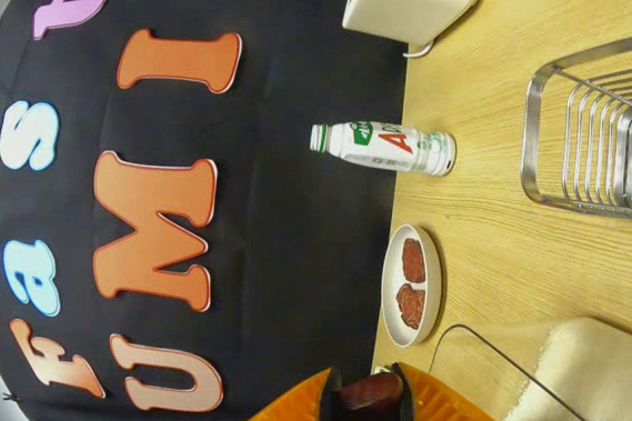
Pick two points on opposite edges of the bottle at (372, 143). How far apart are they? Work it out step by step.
Physical span ≈ 17.7 cm
Edges: (311, 135), (454, 155)
Span in the image = √((454 - 311)² + (155 - 135)²) = 144 px
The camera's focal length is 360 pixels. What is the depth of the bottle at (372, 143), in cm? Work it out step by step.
Depth = focal length · physical span / span in the image = 360 · 17.7 / 144 = 44.2 cm
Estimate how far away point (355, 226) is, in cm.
81.5
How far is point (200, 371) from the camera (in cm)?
78.0
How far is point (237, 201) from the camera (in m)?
0.749
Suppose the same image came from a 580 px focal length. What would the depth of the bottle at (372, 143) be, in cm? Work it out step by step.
Depth = focal length · physical span / span in the image = 580 · 17.7 / 144 = 71.3 cm
